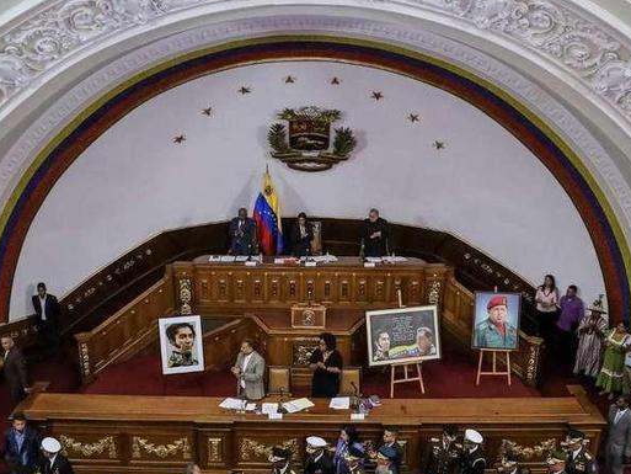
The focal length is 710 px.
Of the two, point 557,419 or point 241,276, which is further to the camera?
point 241,276

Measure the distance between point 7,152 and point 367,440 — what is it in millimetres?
6780

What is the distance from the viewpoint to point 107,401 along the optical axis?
8.11 meters

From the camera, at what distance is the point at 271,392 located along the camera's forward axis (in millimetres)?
9122

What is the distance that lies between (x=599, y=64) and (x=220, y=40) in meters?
4.92

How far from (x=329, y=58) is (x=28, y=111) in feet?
16.0

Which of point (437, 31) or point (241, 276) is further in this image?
point (241, 276)

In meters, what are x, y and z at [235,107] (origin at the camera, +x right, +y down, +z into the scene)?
(-1.38, -2.23, 12.29)

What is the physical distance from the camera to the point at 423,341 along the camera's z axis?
943cm

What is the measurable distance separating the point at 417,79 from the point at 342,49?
52.0 inches

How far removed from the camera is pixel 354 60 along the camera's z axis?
452 inches

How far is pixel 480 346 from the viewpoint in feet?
32.4

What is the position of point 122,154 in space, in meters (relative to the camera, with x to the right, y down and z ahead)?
(-3.32, -1.42, 12.23)

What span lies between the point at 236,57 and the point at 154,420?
20.0 feet

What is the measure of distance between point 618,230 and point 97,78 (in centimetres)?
816

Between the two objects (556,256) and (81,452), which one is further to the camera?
(556,256)

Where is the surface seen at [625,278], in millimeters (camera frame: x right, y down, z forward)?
(4855, 657, 11085)

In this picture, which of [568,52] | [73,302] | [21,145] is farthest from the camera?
[73,302]

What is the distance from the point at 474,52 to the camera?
31.9 ft

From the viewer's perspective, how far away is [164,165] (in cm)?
1254

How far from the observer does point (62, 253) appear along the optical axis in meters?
12.4

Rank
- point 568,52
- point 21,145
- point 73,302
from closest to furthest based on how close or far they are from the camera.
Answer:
point 568,52
point 21,145
point 73,302

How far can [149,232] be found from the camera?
12879mm
